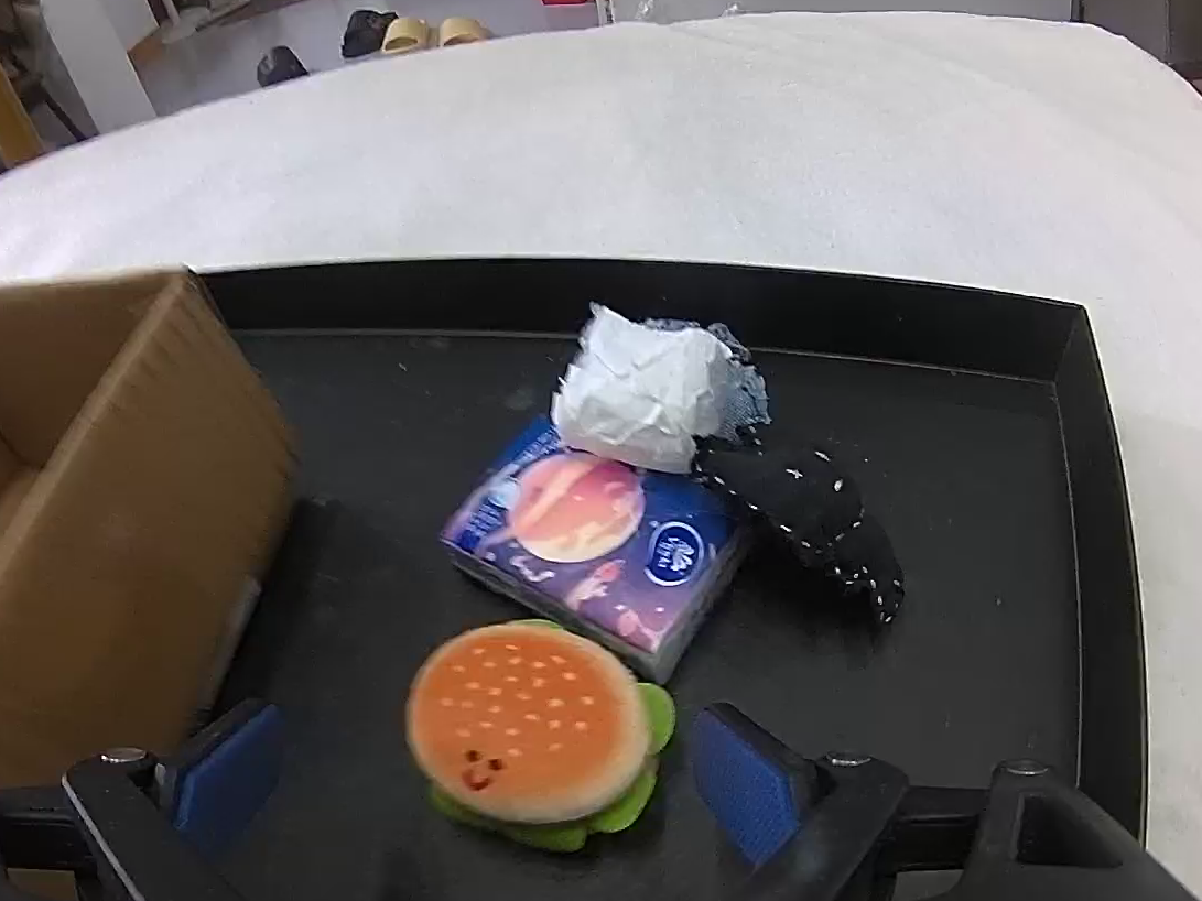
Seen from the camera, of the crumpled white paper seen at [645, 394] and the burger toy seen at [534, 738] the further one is the crumpled white paper.
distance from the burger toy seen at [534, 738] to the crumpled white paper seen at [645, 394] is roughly 9.2 centimetres
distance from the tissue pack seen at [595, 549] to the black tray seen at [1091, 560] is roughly 14.1 centimetres
